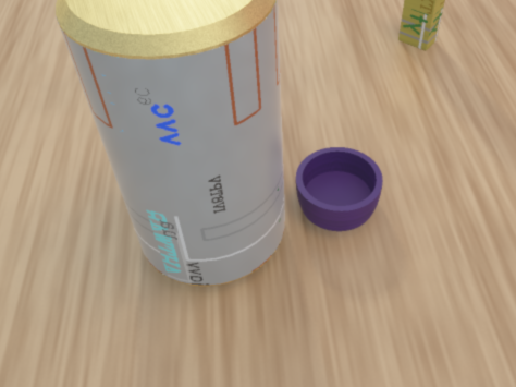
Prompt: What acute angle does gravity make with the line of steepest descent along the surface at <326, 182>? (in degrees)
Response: 90

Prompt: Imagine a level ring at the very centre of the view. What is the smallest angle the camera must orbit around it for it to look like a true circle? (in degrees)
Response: 41

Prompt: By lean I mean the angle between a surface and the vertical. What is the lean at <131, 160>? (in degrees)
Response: 0

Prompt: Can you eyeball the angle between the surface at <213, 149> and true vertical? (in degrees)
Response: 0

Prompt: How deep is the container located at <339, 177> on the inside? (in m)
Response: 0.013

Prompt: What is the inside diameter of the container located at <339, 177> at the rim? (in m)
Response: 0.034

